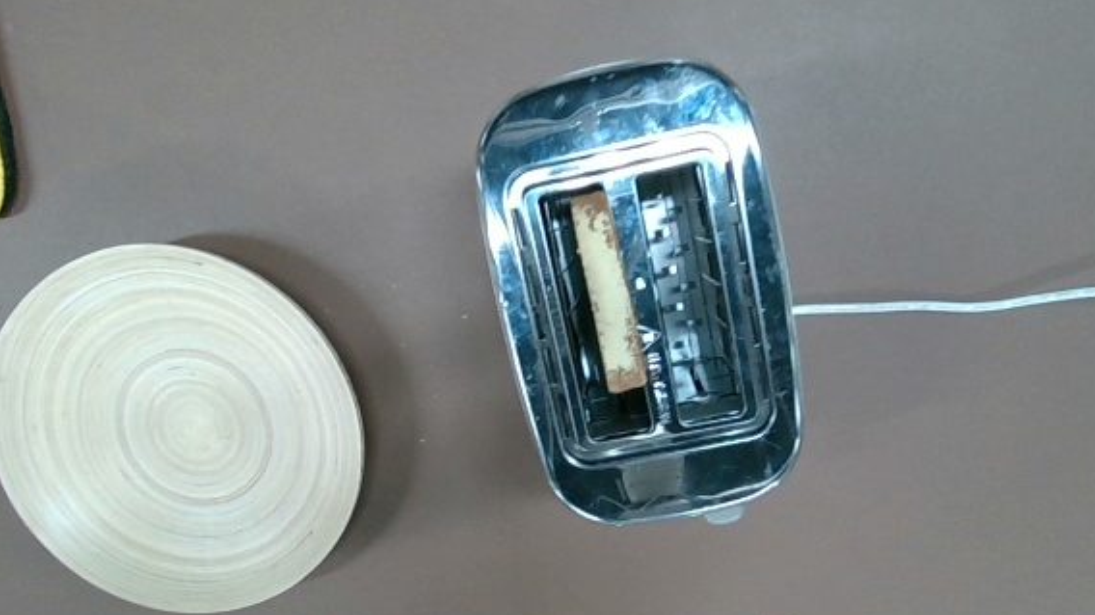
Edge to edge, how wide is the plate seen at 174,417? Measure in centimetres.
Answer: 30.2
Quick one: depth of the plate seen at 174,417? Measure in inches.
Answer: 23.9
